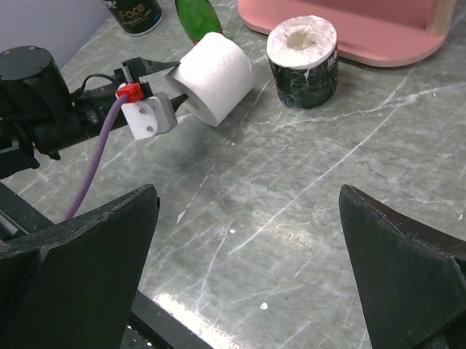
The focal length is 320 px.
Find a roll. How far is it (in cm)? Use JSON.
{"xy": [215, 77], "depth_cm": 46.6}
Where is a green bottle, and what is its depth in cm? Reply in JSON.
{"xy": [196, 11], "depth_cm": 55.7}
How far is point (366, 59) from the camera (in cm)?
50.5
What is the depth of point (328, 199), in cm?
43.5
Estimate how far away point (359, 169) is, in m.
0.445
